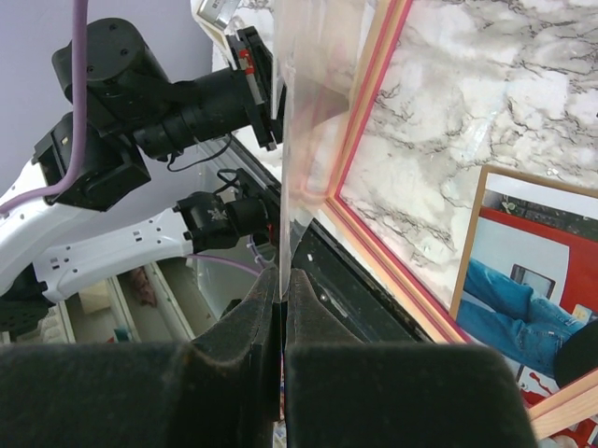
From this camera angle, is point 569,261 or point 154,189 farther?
point 154,189

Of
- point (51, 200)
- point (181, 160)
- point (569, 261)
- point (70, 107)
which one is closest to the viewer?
point (569, 261)

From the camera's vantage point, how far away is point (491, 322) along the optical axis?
0.330m

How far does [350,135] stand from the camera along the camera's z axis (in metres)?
0.414

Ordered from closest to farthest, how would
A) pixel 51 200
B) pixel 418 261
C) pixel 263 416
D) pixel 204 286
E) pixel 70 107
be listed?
1. pixel 263 416
2. pixel 51 200
3. pixel 418 261
4. pixel 70 107
5. pixel 204 286

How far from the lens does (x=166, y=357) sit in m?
0.033

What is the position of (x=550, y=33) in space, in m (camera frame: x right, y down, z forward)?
(0.168, -0.130, 0.244)

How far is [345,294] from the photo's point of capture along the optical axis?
51.4 centimetres

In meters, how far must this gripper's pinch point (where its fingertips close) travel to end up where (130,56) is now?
0.216

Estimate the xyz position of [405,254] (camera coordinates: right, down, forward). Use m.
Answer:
(0.114, 0.031, 0.403)

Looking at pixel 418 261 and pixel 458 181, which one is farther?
pixel 418 261

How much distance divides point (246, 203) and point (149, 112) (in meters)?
0.308

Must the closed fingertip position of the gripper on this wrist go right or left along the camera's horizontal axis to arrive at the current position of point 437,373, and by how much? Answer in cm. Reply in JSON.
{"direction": "right", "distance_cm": 1.8}

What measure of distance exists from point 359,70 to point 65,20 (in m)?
0.481

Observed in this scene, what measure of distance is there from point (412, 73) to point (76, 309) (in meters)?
2.879

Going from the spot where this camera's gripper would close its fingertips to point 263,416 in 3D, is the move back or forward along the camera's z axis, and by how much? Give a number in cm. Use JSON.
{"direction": "back", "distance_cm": 8.2}

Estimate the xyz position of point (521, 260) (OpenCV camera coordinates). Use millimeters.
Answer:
(178, 28, 293)

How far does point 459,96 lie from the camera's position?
1.005 ft

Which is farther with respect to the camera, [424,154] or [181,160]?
[181,160]

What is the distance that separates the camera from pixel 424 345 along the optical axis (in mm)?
33

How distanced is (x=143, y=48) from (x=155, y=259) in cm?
32.9

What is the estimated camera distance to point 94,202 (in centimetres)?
34.2

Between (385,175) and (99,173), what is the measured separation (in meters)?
0.279

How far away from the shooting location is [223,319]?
0.091 m

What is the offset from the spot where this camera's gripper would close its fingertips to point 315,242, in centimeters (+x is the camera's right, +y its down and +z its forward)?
(2.7, 0.4, 39.5)

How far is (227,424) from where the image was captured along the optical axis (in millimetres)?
52

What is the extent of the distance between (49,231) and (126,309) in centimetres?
230.2
